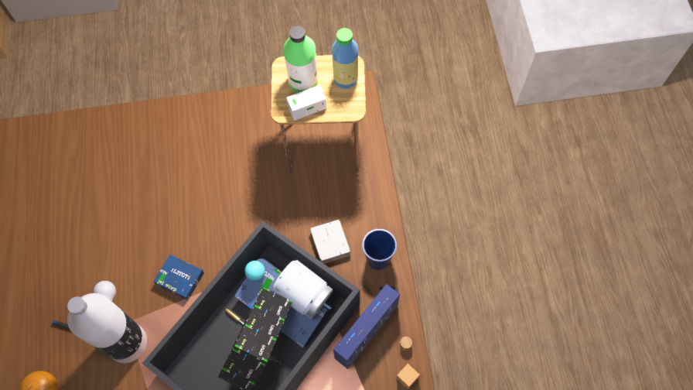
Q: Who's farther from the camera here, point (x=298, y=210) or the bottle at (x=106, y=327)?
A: point (x=298, y=210)
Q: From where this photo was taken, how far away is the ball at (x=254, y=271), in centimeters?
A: 152cm
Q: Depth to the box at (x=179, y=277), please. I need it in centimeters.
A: 161cm
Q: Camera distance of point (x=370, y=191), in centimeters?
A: 171cm
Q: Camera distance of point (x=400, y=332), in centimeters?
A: 157cm
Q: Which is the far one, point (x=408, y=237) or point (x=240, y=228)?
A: point (x=408, y=237)
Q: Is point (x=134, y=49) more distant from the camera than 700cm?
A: no
